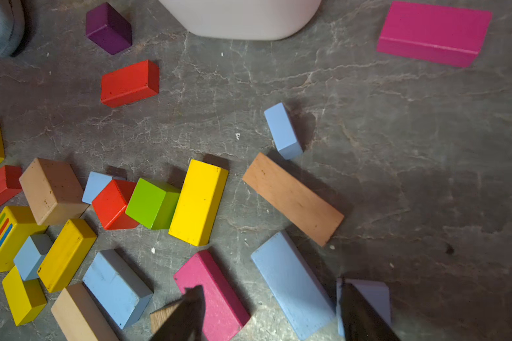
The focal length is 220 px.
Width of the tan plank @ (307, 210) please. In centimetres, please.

2.4 centimetres

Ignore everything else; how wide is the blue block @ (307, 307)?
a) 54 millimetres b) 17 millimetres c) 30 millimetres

c)

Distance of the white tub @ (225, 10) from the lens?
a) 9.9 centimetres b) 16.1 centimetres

b)

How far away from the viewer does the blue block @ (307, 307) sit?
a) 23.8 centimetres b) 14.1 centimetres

b)

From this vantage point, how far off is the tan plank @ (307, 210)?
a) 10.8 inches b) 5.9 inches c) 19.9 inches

b)

